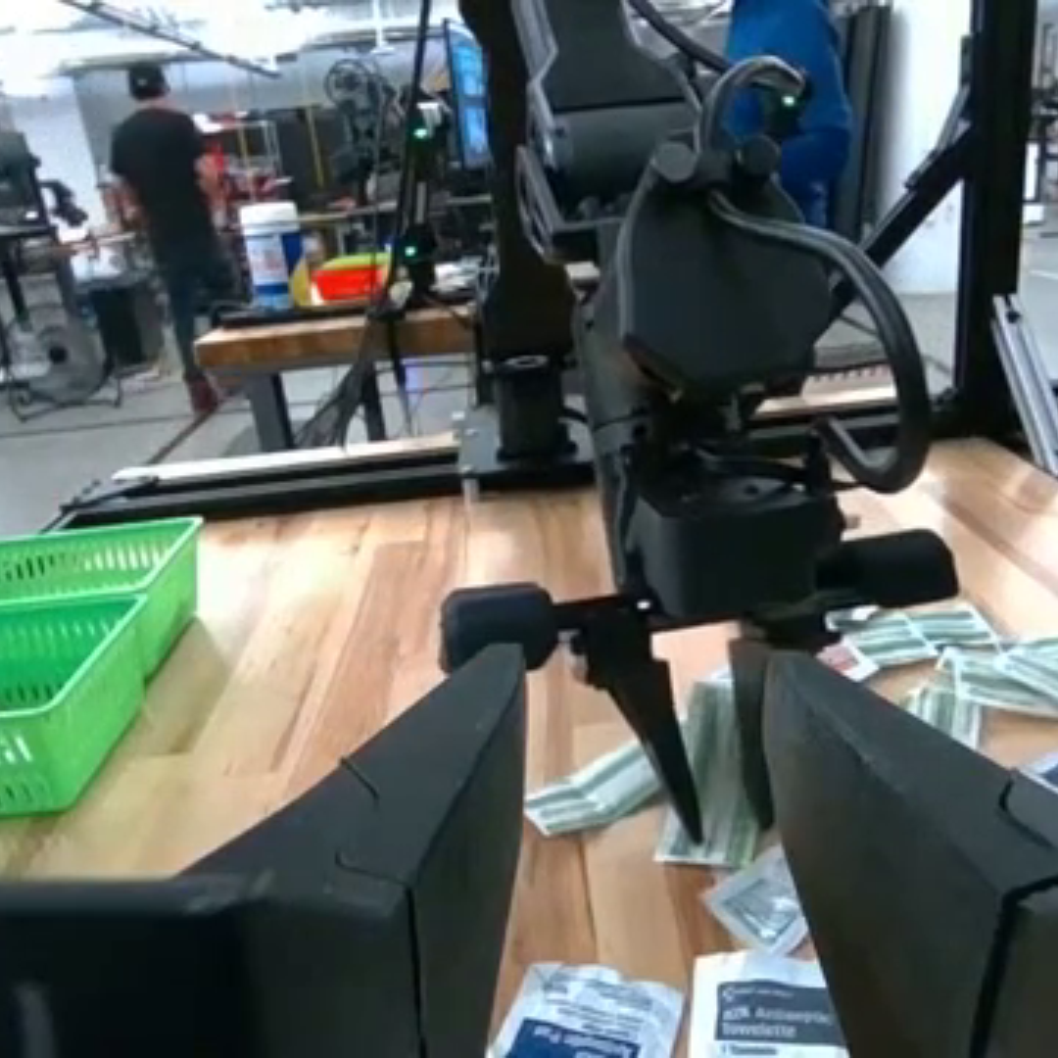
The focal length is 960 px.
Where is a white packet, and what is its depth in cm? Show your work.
Location: (586, 1012)
Endpoints: (509, 1010), (680, 1010)
Size in the image = 680 − 509 = 171 px
Real size ≈ 5.3 cm
Distance from the camera = focal length × real size / size in the image = 960 × 5.3 / 171 = 29.8 cm
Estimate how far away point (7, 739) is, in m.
0.390
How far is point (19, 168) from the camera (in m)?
4.331
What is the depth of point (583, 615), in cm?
35.6
